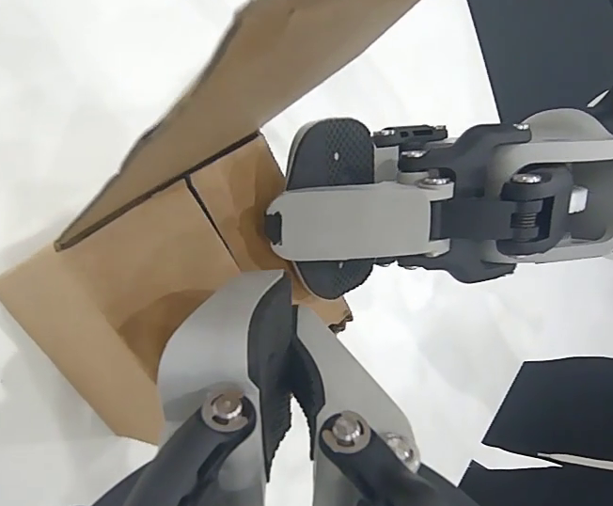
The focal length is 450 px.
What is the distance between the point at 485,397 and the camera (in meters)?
0.433

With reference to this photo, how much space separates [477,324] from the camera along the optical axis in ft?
1.448

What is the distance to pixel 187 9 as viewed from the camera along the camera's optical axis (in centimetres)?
24.8

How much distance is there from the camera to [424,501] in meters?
0.068

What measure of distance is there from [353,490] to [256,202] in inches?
3.67

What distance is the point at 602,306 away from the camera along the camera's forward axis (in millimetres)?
3835

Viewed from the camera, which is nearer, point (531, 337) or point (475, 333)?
point (475, 333)

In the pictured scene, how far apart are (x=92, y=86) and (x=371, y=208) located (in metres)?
0.147

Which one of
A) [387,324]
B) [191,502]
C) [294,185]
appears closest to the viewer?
[191,502]

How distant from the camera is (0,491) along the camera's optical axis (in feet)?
0.482

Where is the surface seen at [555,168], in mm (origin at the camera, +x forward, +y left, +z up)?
(139, -74, 25)

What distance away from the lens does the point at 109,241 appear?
0.119m

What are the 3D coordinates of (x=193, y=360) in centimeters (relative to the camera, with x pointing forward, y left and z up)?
(8.8, 2.3, -2.2)

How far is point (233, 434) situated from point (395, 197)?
0.273 feet

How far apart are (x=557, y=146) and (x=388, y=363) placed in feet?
0.720

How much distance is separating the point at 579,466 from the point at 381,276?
53.6cm

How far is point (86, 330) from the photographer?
0.139m

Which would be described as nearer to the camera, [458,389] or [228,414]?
[228,414]

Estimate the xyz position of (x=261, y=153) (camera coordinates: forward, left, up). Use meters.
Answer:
(0.142, 0.014, 0.030)

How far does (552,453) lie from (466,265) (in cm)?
67.8

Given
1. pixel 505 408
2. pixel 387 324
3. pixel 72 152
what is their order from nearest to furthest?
pixel 72 152, pixel 387 324, pixel 505 408

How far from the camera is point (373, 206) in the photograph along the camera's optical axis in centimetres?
13.4
